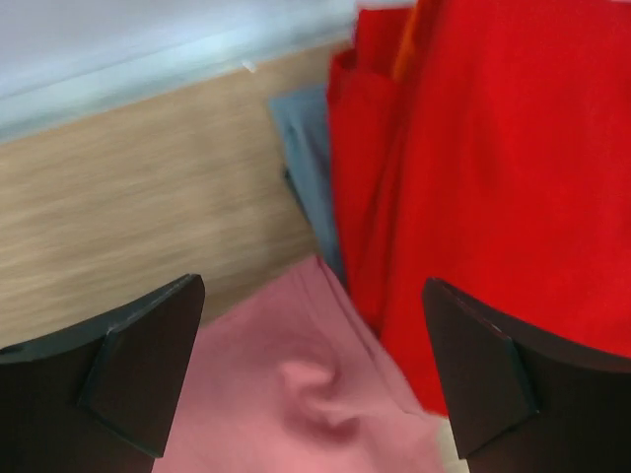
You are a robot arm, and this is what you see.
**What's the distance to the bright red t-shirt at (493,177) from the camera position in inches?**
7.0

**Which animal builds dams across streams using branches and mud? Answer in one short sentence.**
Beavers build dams from branches and mud.

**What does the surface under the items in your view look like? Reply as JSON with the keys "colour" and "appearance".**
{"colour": "brown", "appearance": "wood-like"}

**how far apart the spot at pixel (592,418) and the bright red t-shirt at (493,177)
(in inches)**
5.4

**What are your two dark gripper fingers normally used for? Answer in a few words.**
Grasping and holding objects

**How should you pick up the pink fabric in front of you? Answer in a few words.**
Pinch a raised fold, lift gently

